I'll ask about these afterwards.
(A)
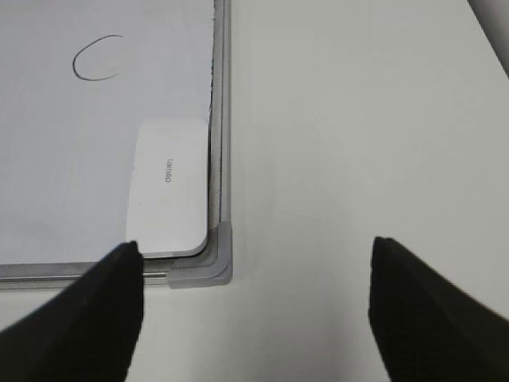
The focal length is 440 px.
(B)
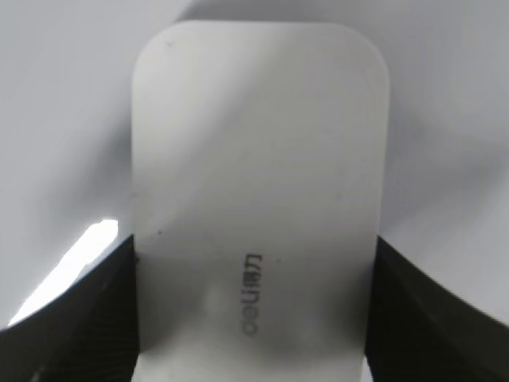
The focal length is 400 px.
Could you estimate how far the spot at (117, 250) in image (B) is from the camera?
10.4 cm
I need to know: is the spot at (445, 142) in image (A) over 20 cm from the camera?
yes
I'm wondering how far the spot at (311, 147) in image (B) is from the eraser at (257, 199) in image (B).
1.7 cm
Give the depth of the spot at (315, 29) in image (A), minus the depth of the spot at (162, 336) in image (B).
39.5 cm
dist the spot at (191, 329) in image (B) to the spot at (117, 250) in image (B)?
2.8 cm
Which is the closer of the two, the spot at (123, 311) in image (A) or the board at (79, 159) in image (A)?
the spot at (123, 311) in image (A)
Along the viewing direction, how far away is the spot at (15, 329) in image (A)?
7.9 cm
